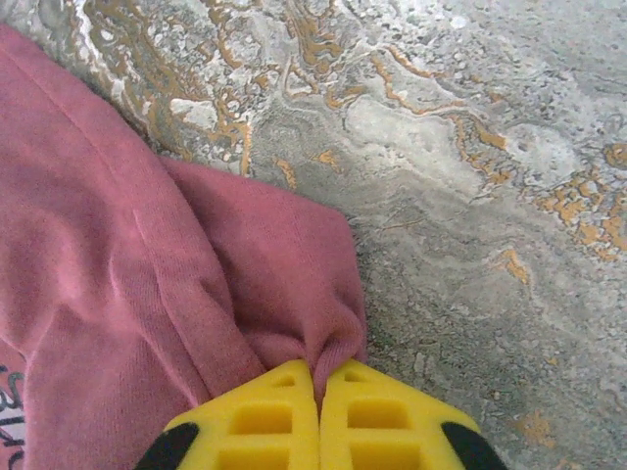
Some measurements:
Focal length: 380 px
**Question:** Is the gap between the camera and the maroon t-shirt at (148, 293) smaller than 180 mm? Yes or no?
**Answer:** Yes.

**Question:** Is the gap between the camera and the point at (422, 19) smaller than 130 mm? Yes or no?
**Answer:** Yes.

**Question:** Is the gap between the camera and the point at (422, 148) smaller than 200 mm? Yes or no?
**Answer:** Yes.

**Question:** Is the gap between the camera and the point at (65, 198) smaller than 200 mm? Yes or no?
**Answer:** Yes.

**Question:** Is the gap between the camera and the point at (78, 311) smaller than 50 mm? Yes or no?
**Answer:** No.

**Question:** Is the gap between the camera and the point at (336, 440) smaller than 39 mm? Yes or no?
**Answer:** No.

